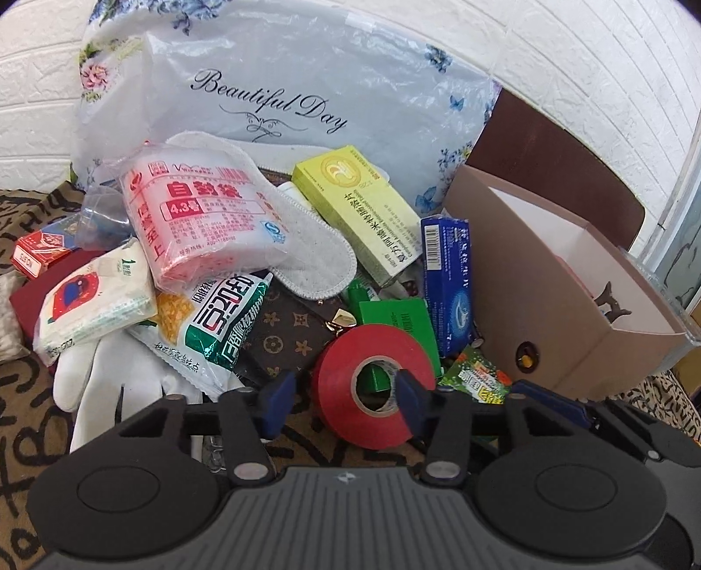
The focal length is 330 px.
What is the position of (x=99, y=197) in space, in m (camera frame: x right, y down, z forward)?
(-0.151, -0.061, 0.151)

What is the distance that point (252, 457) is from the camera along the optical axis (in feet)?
0.213

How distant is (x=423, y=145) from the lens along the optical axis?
0.333 meters

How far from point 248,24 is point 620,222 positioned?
0.675 metres

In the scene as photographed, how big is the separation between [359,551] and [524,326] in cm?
24.5

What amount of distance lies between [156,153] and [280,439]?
189 millimetres

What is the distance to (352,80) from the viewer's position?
0.278 metres

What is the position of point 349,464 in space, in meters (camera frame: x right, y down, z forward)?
(0.002, 0.094, 0.165)

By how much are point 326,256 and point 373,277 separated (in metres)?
0.047

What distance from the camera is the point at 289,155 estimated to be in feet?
0.940

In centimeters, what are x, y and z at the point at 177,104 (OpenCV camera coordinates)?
(-17.6, -20.1, 26.3)

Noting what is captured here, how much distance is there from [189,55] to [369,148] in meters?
0.224

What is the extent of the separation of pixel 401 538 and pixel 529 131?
0.450 m

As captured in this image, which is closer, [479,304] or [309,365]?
[309,365]

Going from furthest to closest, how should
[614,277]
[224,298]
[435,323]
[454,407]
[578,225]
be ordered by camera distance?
[578,225], [614,277], [435,323], [224,298], [454,407]

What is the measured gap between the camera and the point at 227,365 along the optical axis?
155mm

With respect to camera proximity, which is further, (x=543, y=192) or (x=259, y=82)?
(x=543, y=192)

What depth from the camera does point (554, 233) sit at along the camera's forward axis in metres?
0.431

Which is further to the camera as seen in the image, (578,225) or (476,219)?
(578,225)

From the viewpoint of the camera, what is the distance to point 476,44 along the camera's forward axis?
28.4cm

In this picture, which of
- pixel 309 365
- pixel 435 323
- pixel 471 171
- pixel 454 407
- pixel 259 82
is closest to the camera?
pixel 454 407

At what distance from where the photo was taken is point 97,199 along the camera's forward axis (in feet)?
0.489

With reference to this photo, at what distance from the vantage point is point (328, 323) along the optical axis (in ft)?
0.659
